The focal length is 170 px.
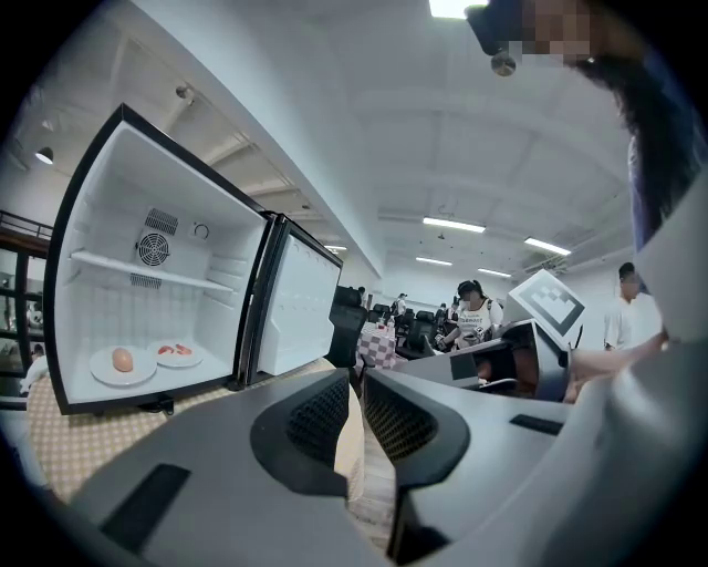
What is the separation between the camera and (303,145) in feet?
4.466

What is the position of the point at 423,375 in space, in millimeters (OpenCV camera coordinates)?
(54, 74, 119)

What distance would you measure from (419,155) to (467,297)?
2.358 meters

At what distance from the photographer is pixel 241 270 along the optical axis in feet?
1.259

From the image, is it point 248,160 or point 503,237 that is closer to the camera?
point 248,160

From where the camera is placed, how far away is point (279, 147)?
3.720ft

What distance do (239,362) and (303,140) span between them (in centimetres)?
193.1

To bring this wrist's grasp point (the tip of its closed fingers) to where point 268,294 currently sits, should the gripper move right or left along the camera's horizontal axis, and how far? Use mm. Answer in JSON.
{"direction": "left", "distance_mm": 230}

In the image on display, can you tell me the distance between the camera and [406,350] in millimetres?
2597

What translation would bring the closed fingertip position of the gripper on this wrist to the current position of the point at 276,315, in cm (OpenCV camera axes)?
(-22.3, 2.9, 31.2)

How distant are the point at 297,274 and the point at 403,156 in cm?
299.0

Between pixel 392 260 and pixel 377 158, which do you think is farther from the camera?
pixel 392 260

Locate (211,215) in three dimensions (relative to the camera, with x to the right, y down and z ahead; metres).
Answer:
(-0.396, -0.190, 0.357)

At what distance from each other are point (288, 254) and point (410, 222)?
424.4cm

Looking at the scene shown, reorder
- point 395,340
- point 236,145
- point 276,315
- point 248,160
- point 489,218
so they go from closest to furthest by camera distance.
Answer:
point 276,315
point 395,340
point 236,145
point 248,160
point 489,218

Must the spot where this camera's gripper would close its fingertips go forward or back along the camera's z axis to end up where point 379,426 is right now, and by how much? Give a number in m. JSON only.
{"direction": "back", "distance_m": 0.027}

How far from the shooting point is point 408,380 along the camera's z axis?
0.278 ft

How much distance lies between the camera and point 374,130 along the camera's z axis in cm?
200.0

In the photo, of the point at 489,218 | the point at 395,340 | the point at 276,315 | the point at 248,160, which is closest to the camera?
the point at 276,315

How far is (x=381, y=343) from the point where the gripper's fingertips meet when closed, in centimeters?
158.0

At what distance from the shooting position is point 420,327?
2861 mm

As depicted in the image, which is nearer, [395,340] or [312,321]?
[312,321]

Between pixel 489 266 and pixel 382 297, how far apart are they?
3.950 m

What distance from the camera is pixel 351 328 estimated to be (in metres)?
1.487

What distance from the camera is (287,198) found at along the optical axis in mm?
3756

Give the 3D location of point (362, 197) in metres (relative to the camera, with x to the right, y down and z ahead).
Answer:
(0.120, -1.656, 2.983)

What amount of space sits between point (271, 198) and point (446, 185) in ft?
13.510
